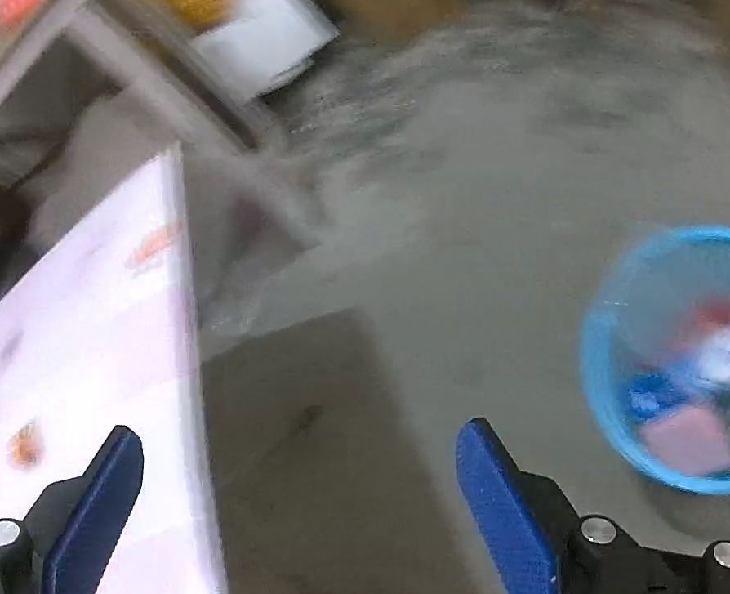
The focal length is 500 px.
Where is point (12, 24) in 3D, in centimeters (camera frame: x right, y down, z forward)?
(-61.7, -50.8, 64.6)

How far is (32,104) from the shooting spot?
143.9cm

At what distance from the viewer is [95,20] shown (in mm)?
614

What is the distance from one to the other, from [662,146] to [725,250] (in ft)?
1.30

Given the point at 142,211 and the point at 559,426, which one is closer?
the point at 142,211

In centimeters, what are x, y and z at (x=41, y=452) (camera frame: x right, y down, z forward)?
(-25.7, 12.7, 33.0)

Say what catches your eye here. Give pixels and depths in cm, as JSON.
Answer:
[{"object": "blue trash basket", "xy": [603, 336], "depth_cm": 42.7}]

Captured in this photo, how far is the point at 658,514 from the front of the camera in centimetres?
48.2

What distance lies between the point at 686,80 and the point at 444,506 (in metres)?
0.85

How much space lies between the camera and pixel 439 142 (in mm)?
1014

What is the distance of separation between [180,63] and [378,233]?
3.078 ft

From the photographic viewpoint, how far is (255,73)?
145.1cm

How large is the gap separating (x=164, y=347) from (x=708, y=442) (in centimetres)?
49.8

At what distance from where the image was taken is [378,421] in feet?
2.52

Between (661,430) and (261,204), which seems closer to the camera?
(661,430)

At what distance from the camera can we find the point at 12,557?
0.06m

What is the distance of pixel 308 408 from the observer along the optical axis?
2.791 ft

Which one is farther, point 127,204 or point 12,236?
point 12,236
